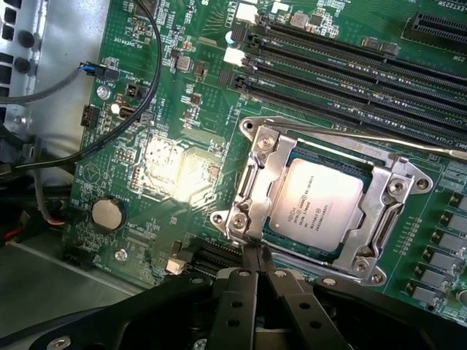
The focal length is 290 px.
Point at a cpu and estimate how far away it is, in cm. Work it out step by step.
Pixel: (318, 203)
Endpoints: (299, 242), (328, 167)
Span in the image = sqrt((328 - 299)^2 + (242 - 167)^2) = 80 px
Actual span ≈ 4.3 cm
Depth = focal length * actual span / span in the image = 290 * 4.3 / 80 = 15.6 cm
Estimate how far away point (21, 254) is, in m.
0.182
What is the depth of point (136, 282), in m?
0.186
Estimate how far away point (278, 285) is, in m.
0.103
